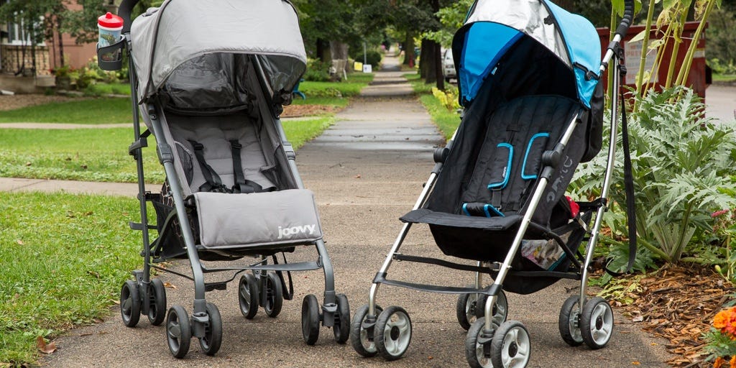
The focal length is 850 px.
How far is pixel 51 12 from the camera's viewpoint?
25953mm

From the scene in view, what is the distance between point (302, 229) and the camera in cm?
471

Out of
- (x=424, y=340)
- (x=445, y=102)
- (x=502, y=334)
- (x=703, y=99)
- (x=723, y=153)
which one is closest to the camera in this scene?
(x=502, y=334)

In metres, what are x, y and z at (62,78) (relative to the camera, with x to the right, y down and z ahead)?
(-10.93, -3.77, 30.53)

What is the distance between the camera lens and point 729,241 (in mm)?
5426

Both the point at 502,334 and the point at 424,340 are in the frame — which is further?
the point at 424,340

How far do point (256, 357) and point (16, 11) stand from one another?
23.0 metres

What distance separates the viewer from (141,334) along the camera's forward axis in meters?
4.99

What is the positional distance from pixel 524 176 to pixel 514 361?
1210 millimetres

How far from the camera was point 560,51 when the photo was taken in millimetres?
4484

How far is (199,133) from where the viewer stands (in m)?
5.46

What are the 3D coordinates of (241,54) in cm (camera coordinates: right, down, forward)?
(-84, -85, 562)

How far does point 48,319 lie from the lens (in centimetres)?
503

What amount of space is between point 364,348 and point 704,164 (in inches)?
110

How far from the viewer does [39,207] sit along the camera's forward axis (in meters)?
8.66

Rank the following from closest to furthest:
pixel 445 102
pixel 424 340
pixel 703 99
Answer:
pixel 424 340
pixel 703 99
pixel 445 102

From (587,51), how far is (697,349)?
169 centimetres

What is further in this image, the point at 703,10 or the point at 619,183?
the point at 703,10

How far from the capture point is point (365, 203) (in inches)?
368

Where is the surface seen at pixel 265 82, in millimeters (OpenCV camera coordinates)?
(-668, -663, 5555)

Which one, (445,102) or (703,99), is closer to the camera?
(703,99)

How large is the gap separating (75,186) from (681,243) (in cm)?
724

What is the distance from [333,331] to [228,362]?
0.71 m
